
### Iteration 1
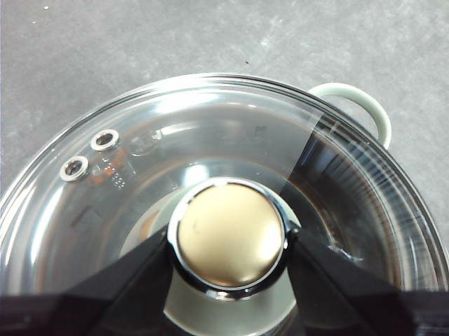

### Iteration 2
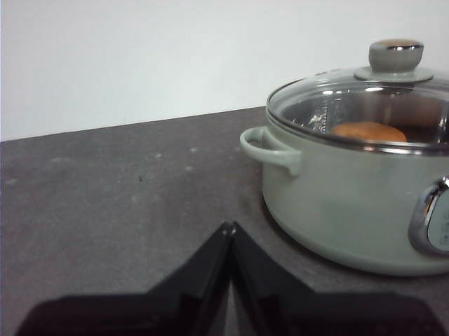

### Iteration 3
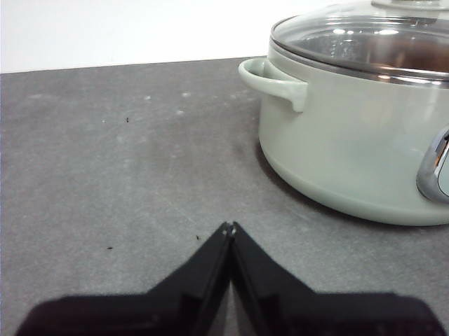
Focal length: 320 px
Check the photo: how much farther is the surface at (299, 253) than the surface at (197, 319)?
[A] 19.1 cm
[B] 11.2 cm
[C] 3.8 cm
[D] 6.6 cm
A
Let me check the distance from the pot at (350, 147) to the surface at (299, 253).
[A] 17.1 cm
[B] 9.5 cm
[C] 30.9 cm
B
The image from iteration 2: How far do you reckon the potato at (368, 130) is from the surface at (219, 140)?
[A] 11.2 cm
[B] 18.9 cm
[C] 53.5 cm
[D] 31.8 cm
D
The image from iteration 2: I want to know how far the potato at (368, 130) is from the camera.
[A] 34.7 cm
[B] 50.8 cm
A
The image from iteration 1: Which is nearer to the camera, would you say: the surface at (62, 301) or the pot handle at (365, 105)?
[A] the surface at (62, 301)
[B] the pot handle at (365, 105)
A
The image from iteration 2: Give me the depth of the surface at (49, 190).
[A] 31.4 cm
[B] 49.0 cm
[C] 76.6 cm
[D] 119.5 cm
B
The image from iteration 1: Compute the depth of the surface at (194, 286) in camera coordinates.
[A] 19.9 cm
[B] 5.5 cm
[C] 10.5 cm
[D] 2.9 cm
C
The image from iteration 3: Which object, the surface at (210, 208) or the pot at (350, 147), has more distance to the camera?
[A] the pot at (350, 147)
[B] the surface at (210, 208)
B
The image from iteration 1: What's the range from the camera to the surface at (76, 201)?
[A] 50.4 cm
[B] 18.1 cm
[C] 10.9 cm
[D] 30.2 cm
B
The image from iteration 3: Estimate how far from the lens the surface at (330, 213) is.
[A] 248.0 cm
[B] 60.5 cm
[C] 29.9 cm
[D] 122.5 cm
C
